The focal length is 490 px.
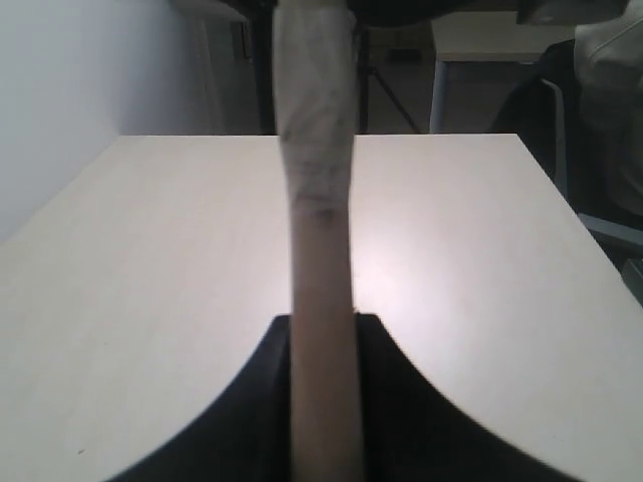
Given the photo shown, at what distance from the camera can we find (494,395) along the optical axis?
15.27 inches

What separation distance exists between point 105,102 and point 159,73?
24.7 cm

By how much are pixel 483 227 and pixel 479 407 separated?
10.49 inches

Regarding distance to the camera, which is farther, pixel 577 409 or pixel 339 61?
pixel 577 409

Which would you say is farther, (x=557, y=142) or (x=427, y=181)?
(x=557, y=142)

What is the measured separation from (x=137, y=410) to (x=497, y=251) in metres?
0.395

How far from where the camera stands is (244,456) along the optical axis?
2.52 inches

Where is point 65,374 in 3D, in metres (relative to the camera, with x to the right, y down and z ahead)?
(-0.213, 0.130, 0.418)

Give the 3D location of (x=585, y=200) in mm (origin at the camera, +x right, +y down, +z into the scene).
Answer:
(463, -32, 871)

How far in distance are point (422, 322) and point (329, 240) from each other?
1.276 ft

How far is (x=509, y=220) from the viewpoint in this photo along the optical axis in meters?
0.609

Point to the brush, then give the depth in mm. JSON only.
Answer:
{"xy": [323, 252], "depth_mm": 91}

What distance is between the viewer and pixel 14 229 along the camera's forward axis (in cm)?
61.0

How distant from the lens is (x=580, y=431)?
35.9 centimetres

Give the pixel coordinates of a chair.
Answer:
(603, 151)

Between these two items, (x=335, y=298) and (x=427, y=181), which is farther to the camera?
(x=427, y=181)

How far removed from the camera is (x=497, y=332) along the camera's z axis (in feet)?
1.461

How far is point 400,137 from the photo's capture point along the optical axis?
0.852 metres

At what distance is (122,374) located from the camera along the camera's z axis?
41.6 centimetres
